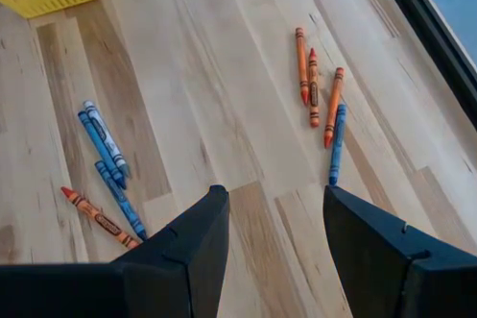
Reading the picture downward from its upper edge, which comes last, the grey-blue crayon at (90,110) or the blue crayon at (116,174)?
The blue crayon.
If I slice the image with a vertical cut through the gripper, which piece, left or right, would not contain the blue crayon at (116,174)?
Right.
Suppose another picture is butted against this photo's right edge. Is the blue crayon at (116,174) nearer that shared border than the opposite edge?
No.
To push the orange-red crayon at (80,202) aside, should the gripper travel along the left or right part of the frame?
Left.
